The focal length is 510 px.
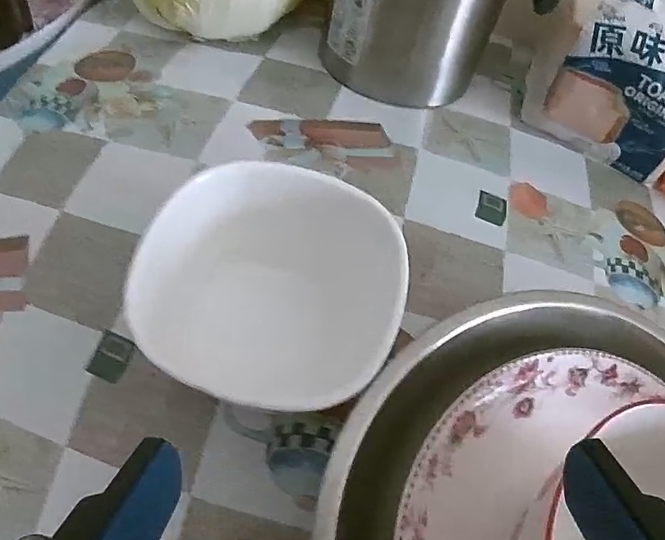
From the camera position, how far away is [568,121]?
0.345m

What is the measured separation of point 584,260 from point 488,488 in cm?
18.2

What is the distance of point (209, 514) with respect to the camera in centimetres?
20.3

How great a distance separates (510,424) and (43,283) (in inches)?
9.90

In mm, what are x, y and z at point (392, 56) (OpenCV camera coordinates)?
(39, -150, 330)

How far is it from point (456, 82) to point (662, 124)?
161mm

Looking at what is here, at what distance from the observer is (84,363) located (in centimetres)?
23.0

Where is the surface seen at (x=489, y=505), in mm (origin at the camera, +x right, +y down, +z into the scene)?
(66, 100, 191)

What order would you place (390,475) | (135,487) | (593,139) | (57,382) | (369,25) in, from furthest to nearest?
1. (593,139)
2. (369,25)
3. (57,382)
4. (390,475)
5. (135,487)

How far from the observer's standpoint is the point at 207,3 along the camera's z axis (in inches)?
12.43

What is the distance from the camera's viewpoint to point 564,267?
11.88 inches

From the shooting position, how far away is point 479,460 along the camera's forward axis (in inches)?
7.73

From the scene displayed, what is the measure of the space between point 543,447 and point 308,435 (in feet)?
0.365

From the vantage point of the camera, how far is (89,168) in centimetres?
29.2

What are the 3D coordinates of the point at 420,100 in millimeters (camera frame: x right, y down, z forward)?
(64, -127, 357)

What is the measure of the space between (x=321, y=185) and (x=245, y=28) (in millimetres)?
197

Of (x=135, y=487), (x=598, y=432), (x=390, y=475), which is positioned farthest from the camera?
(x=390, y=475)

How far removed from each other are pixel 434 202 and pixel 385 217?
0.101m

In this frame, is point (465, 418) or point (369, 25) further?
point (369, 25)

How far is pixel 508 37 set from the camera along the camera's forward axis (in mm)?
438

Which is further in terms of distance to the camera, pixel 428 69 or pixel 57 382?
pixel 428 69

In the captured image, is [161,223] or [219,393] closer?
[219,393]

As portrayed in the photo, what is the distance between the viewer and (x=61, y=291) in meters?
0.248
